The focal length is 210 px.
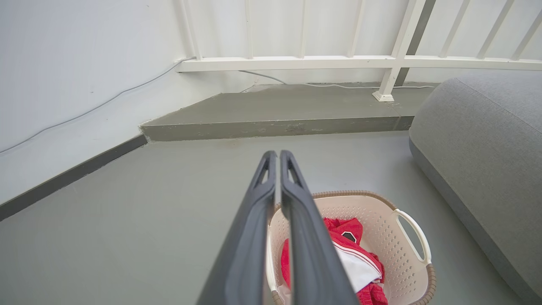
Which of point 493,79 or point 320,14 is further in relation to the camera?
point 320,14

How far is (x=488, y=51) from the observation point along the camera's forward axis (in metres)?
0.760

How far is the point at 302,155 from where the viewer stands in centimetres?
72.1

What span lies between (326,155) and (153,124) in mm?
625

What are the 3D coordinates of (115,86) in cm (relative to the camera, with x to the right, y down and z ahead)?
(-46.8, -18.0, 61.4)

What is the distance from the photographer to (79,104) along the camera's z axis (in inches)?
22.21

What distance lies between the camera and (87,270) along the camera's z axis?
1.453 ft

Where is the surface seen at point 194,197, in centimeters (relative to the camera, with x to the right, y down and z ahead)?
(-21.7, 15.1, 59.5)

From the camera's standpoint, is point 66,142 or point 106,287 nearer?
point 106,287

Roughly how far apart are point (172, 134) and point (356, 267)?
704 millimetres

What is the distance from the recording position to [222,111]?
2.657 ft

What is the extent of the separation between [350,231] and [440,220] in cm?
27.5

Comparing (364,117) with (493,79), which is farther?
(364,117)

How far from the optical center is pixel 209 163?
0.695 m

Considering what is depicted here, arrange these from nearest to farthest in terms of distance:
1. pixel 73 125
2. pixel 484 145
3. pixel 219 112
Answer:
pixel 484 145 < pixel 73 125 < pixel 219 112

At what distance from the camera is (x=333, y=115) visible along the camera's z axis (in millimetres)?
783

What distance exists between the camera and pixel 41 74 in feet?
1.560

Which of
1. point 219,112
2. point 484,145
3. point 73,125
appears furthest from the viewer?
point 219,112

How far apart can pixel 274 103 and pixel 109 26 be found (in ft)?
1.883

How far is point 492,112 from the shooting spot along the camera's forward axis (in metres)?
0.407

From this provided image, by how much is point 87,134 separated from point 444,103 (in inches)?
39.88

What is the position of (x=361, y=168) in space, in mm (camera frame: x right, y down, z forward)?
(302, 77, 675)

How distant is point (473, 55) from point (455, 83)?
56.4 cm
